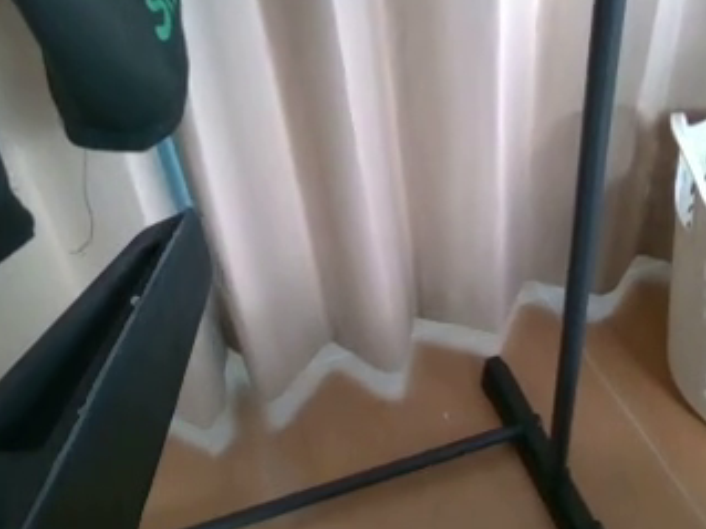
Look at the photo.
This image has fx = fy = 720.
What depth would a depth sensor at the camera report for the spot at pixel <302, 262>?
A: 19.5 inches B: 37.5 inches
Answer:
B
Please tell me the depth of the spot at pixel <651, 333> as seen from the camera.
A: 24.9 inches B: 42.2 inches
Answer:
B
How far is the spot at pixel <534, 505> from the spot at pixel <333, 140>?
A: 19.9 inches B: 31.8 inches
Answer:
A
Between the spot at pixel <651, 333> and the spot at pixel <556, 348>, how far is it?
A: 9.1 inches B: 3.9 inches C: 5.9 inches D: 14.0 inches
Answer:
C
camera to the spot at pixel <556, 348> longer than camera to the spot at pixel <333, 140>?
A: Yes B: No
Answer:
A
